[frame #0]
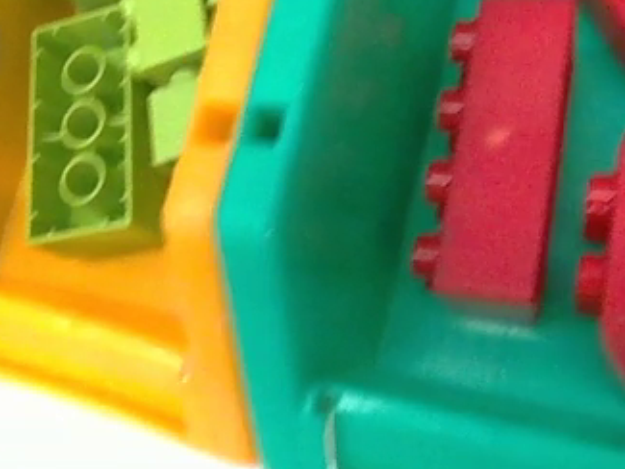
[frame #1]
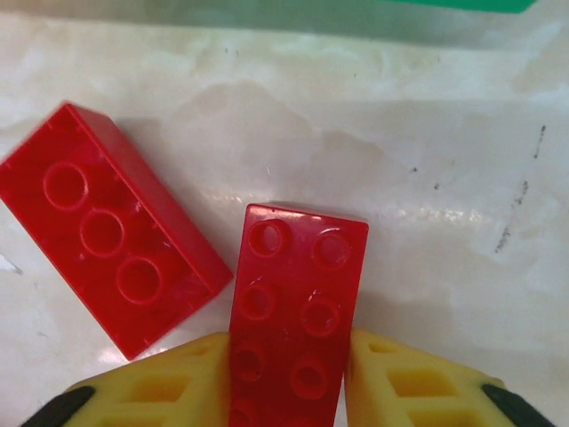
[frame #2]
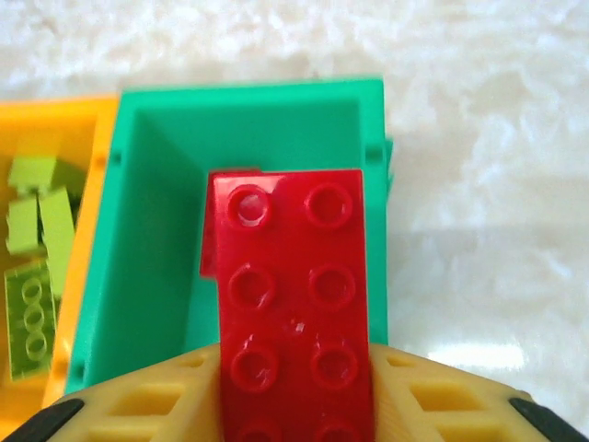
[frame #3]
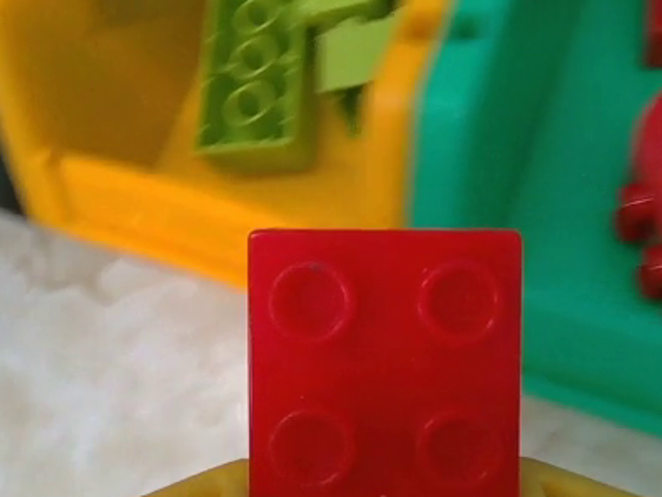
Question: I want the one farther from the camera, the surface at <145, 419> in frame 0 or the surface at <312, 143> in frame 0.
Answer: surface at <145, 419> in frame 0

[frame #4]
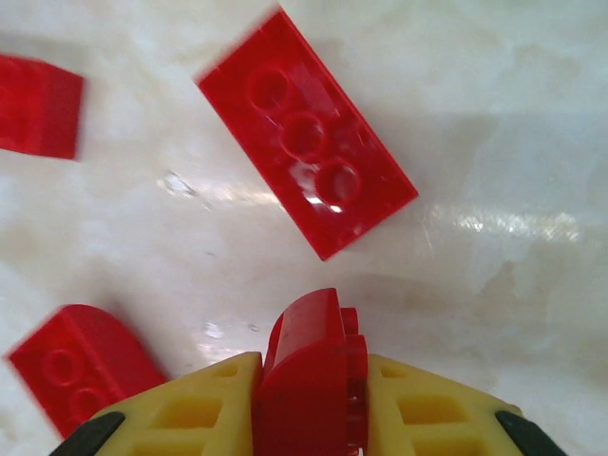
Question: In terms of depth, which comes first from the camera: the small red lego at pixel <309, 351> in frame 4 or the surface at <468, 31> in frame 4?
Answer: small red lego at pixel <309, 351> in frame 4

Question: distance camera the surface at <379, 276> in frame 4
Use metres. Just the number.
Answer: 0.12

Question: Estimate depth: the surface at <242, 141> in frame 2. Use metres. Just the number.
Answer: 0.19

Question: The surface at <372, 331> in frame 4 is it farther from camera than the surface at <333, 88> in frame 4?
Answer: Yes

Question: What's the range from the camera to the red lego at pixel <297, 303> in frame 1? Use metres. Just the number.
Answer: 0.09

